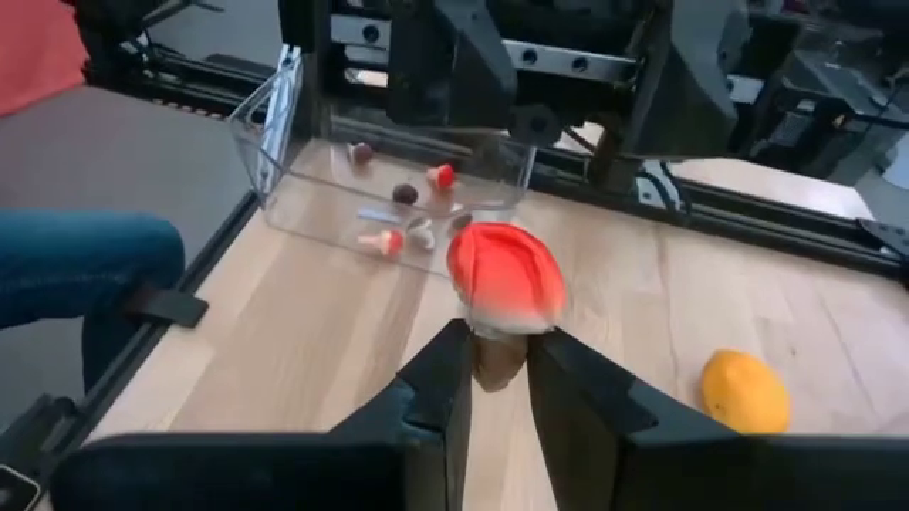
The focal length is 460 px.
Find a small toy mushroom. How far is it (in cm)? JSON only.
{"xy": [503, 268], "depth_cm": 9.2}
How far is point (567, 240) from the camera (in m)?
0.50
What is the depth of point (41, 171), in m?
1.46
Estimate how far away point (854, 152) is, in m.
1.84
